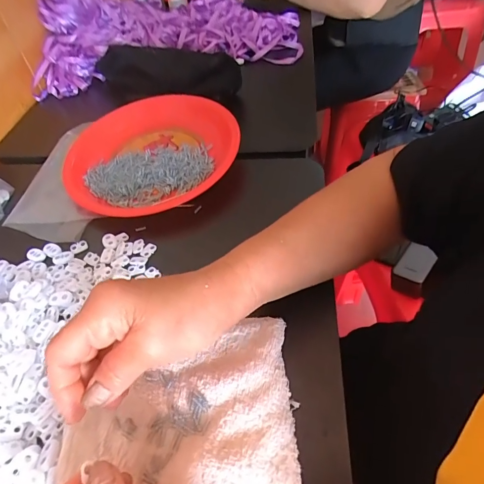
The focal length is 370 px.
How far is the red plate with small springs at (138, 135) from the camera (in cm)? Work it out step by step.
Edges: (63, 185), (238, 126)
Actual size ≈ 24.3 cm
Size in the image = √((238 - 63)² + (185 - 126)²) = 185 px
Distance from the camera = focal length × actual size / size in the image = 370 × 24.3 / 185 = 48.6 cm
